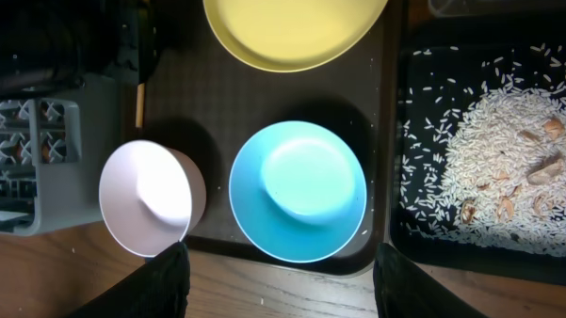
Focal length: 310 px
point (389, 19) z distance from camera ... 10.5 in
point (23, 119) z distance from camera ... 16.0 in
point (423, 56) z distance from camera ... 10.4 in
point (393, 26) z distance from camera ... 10.4 in
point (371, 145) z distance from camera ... 11.0 in
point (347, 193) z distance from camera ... 11.1 in
